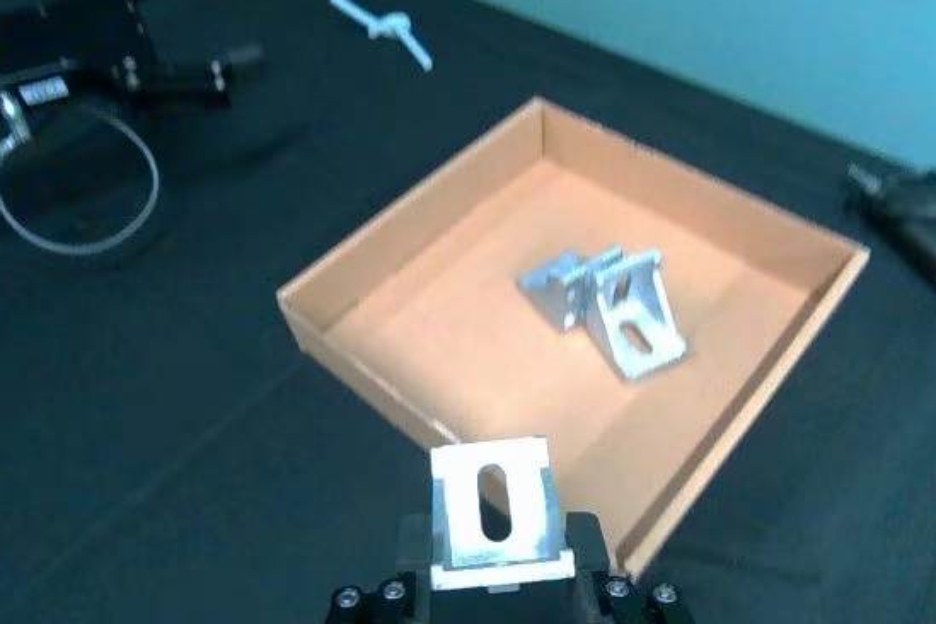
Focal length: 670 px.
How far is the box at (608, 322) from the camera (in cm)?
33.0
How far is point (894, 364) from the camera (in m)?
0.325
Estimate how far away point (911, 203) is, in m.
0.358
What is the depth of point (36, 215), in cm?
42.9
